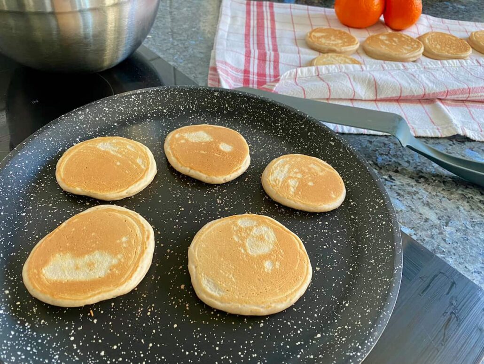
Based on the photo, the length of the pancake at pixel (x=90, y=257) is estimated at 0.085 m.
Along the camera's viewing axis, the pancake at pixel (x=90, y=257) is 0.307 m out.
